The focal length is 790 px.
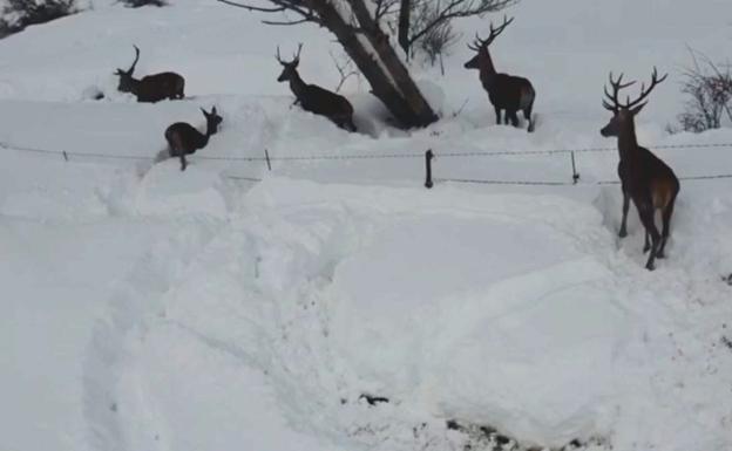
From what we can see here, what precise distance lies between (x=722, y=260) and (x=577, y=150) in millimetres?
2546

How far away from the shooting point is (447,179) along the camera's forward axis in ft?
27.9

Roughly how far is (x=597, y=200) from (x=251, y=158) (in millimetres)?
4309

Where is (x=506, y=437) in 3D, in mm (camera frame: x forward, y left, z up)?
(6055, -1077, -1631)

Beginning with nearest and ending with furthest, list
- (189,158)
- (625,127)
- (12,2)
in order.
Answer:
(625,127) < (189,158) < (12,2)

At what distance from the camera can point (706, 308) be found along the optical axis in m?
6.45

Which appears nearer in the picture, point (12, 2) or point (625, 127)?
point (625, 127)

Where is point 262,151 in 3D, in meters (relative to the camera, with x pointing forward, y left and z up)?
(10.16, 1.34, 0.95)

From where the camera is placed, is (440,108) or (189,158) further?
(440,108)

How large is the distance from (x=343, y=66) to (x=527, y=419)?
31.2 feet

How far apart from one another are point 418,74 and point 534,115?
3773 millimetres

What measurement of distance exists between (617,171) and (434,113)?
12.7 ft

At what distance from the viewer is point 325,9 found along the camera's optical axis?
9.64m

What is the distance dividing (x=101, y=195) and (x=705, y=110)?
26.2ft

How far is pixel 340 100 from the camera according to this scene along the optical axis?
36.0ft

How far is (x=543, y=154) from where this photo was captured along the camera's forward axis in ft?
29.5

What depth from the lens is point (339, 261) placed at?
784cm

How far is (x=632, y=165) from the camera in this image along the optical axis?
7309mm

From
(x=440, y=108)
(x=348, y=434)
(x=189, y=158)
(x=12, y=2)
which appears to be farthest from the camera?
(x=12, y=2)

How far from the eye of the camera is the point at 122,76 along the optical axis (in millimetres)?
13008

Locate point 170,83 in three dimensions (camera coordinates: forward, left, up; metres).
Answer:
(13.05, 3.23, 2.35)

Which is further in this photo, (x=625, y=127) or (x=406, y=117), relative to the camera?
(x=406, y=117)

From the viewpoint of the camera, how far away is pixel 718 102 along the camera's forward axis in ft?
35.2
